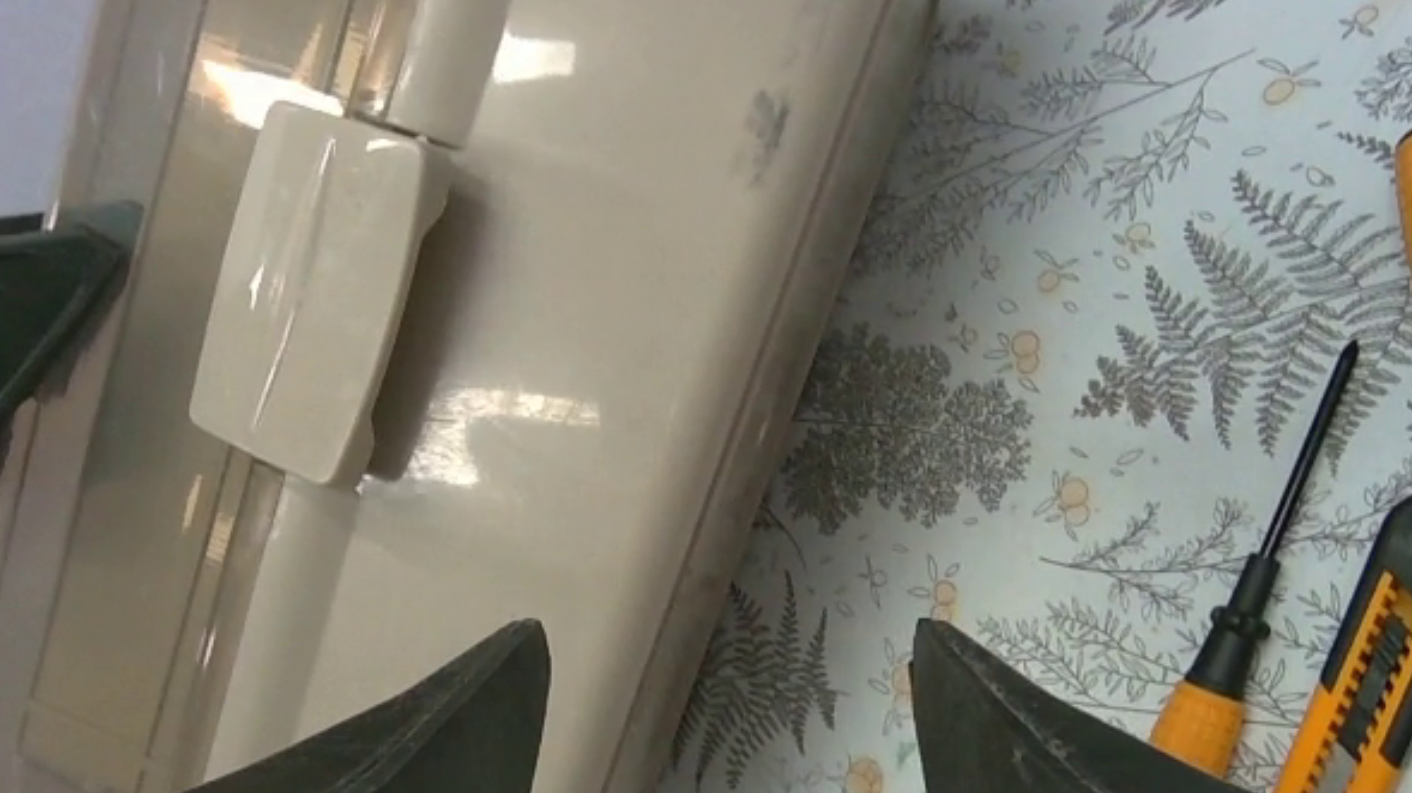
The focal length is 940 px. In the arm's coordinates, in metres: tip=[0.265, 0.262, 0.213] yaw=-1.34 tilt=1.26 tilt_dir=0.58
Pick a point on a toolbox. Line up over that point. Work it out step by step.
Toolbox: at (590, 226)
Where the gripper would land: (1183, 695)
Gap right in the image ≈ -0.062 m
Gap up in the image ≈ 0.107 m
Image right, in the arm's axes = (cos(yaw), sin(yaw)) = (cos(-1.34), sin(-1.34)) = (0.229, -0.973)
Image up, in the arm's axes = (-sin(yaw), cos(yaw)) = (0.973, 0.229)
Move = gap right × image right + gap up × image up = -0.062 × (0.229, -0.973) + 0.107 × (0.973, 0.229) = (0.090, 0.085) m
Goal = tip + move = (0.265, 0.262) + (0.090, 0.085) = (0.355, 0.347) m
Distance to move = √(0.090² + 0.085²) = 0.124 m
Already lined up (within 0.02 m)? 0.124 ≥ 0.02, so no
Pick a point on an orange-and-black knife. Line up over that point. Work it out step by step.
Orange-and-black knife: at (1382, 657)
Where the gripper would land: (1183, 695)
Gap right in the image ≈ 0.049 m
Gap up in the image ≈ 0.008 m
Image right, in the arm's axes = (cos(yaw), sin(yaw)) = (cos(-1.34), sin(-1.34)) = (0.229, -0.973)
Image up, in the arm's axes = (-sin(yaw), cos(yaw)) = (0.973, 0.229)
Move = gap right × image right + gap up × image up = 0.049 × (0.229, -0.973) + 0.008 × (0.973, 0.229) = (0.019, -0.046) m
Goal = tip + move = (0.265, 0.262) + (0.019, -0.046) = (0.284, 0.216) m
Distance to move = √(0.019² + (-0.046)²) = 0.050 m
Already lined up (within 0.02 m)? 0.050 ≥ 0.02, so no
